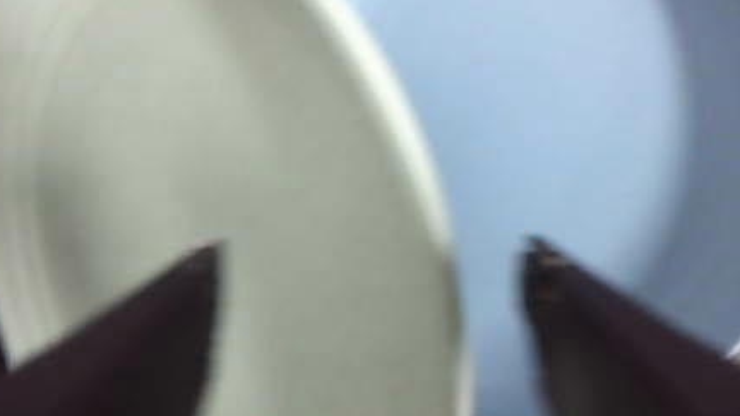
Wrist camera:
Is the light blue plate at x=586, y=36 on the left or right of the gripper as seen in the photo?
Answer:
right
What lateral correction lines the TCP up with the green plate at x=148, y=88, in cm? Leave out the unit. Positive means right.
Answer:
-5.6
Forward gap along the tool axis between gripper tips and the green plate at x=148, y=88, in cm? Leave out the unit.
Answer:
6.9
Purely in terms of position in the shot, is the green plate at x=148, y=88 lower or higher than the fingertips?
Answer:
higher
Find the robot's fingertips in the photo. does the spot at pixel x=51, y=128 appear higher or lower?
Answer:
higher
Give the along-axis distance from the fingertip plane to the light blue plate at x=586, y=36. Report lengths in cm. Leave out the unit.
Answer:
13.9
